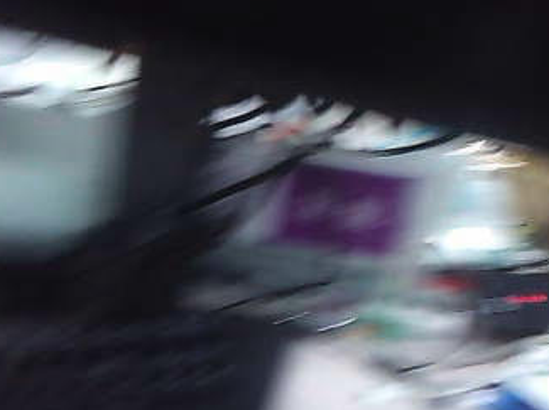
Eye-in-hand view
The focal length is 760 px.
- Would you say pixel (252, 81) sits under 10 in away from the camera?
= Nope.
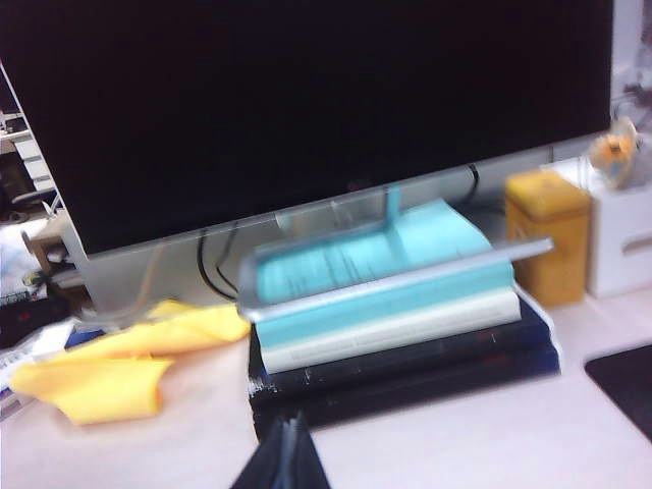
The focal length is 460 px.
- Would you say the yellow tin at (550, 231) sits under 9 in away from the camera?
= Nope.
